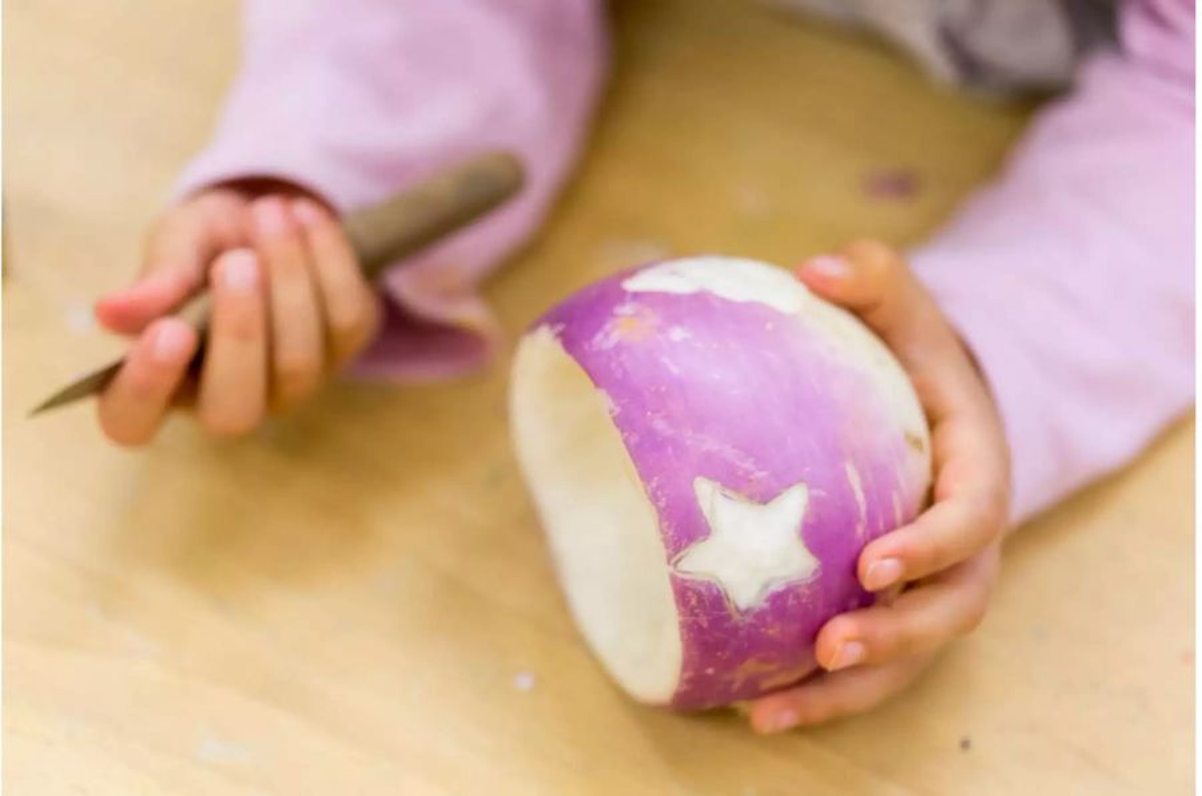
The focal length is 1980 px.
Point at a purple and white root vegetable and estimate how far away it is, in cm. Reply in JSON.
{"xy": [711, 469], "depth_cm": 40.6}
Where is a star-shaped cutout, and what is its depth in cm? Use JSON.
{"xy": [749, 542], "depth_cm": 40.7}
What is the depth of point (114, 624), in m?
0.47
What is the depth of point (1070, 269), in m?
0.51
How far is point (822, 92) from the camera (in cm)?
59.5
